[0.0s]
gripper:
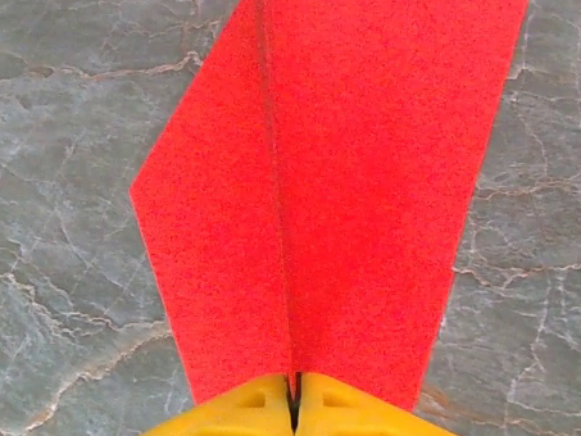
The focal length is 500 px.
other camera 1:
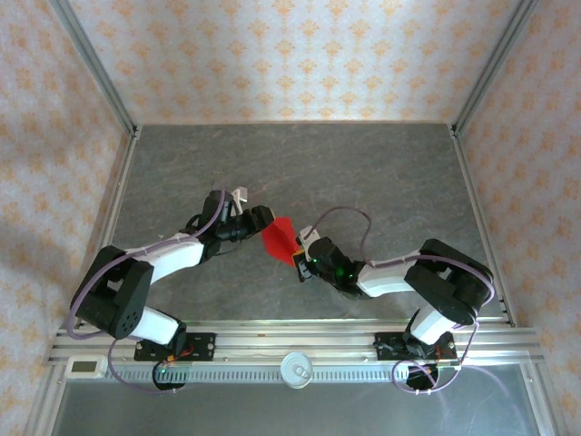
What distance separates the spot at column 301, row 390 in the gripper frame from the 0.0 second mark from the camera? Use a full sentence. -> The spot at column 301, row 390 in the gripper frame from the 0.0 second mark has a depth from the camera of 8.2 cm.
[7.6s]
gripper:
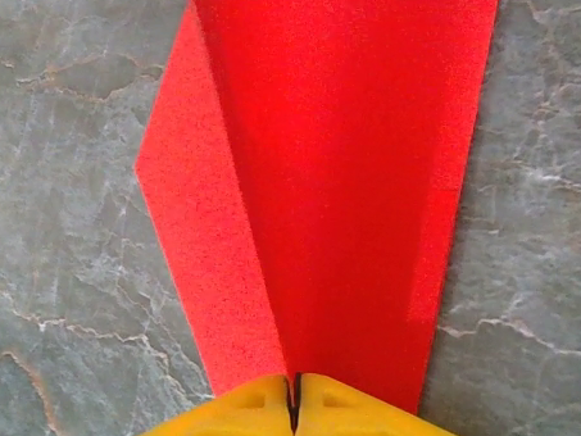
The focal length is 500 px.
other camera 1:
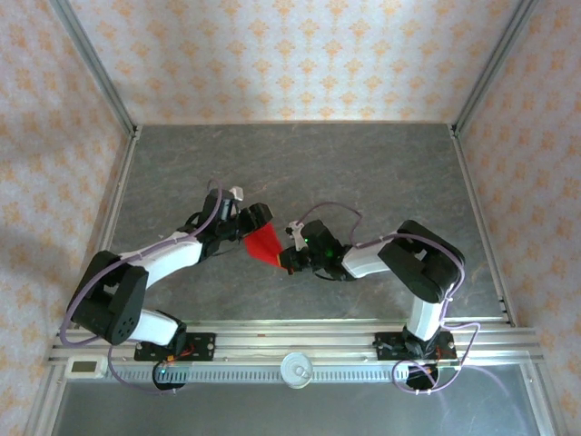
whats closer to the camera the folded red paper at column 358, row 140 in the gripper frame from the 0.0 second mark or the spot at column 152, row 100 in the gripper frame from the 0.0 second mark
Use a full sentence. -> Checking the folded red paper at column 358, row 140 in the gripper frame from the 0.0 second mark against the spot at column 152, row 100 in the gripper frame from the 0.0 second mark, the one with less depth is the folded red paper at column 358, row 140 in the gripper frame from the 0.0 second mark.
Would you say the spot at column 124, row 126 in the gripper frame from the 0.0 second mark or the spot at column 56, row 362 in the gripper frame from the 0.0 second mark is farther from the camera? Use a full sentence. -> Ranking the spot at column 124, row 126 in the gripper frame from the 0.0 second mark and the spot at column 56, row 362 in the gripper frame from the 0.0 second mark by depth, the farther comes out as the spot at column 124, row 126 in the gripper frame from the 0.0 second mark.
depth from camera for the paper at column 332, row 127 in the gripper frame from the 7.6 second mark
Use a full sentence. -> From the lens, the paper at column 332, row 127 in the gripper frame from the 7.6 second mark is about 10.5 cm away.
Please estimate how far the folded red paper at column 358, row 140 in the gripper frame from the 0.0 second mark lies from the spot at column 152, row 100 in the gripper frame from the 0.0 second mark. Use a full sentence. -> Measured in 3D, the distance from the folded red paper at column 358, row 140 in the gripper frame from the 0.0 second mark to the spot at column 152, row 100 in the gripper frame from the 0.0 second mark is 7.3 cm.
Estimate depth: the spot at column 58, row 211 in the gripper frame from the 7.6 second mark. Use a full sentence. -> From where the picture was taken, the spot at column 58, row 211 in the gripper frame from the 7.6 second mark is about 17.0 cm away.
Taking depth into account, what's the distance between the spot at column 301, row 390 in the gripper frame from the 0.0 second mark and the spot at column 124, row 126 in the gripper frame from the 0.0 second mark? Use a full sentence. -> The spot at column 124, row 126 in the gripper frame from the 0.0 second mark lies at a distance from the spot at column 301, row 390 in the gripper frame from the 0.0 second mark of about 11.6 cm.
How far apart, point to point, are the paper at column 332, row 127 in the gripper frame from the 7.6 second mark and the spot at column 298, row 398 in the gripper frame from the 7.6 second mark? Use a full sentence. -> As the crow flies, the paper at column 332, row 127 in the gripper frame from the 7.6 second mark to the spot at column 298, row 398 in the gripper frame from the 7.6 second mark is 5.4 cm.
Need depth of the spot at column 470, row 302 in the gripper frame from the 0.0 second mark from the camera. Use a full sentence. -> The scene depth at the spot at column 470, row 302 in the gripper frame from the 0.0 second mark is 11.8 cm.
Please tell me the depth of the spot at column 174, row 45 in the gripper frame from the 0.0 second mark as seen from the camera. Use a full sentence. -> The range from the camera to the spot at column 174, row 45 in the gripper frame from the 0.0 second mark is 17.6 cm.
